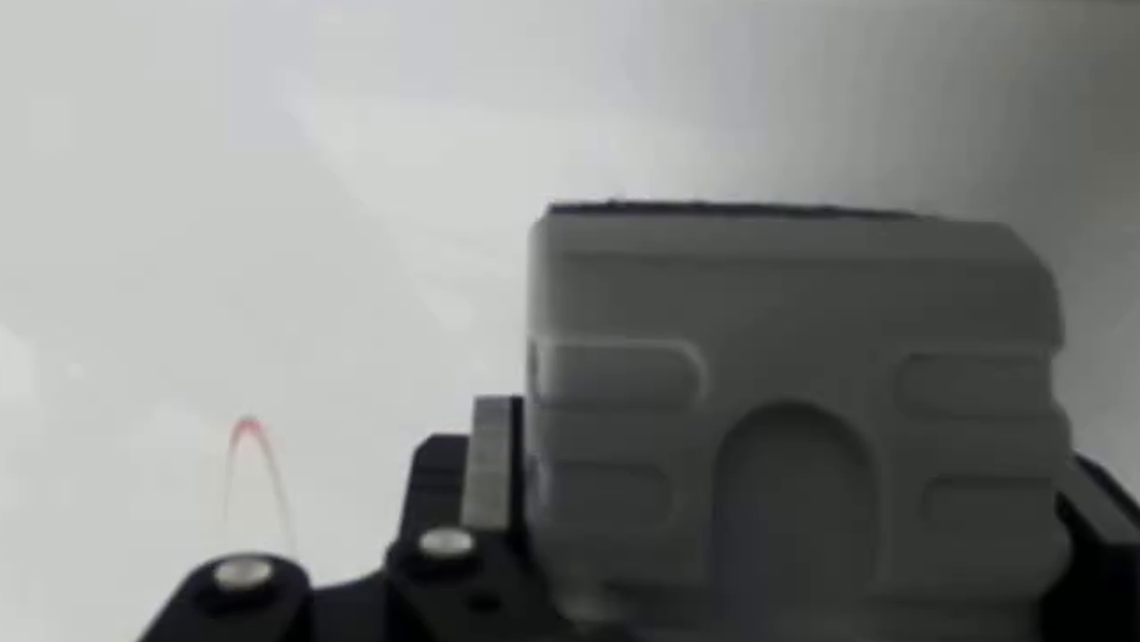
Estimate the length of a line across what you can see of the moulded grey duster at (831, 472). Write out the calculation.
True size ≈ 6.0 cm
Endpoints: (520, 453), (1058, 487)
Apparent size = √((1058 − 520)² + (487 − 453)²) = 539 px
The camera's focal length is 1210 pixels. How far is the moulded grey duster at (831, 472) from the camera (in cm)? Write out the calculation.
Distance from the camera = focal length × true size ÷ apparent size = 1210 × 6.0 ÷ 539 = 13.5 cm
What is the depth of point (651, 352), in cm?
13.9
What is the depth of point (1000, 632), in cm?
13.8
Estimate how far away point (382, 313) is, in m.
0.256
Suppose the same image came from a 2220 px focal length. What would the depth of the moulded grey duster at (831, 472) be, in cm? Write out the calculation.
Distance from the camera = focal length × true size ÷ apparent size = 2220 × 6.0 ÷ 539 = 24.7 cm
